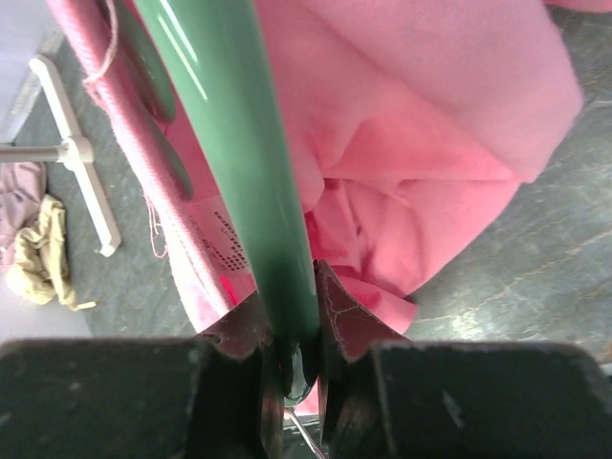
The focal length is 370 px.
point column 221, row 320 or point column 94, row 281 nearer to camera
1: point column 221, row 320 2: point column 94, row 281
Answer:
1
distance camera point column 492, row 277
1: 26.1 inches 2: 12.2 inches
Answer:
2
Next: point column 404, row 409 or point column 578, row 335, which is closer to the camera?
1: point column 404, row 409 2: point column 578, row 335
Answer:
1
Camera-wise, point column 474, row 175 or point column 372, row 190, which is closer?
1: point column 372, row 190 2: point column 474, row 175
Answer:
2
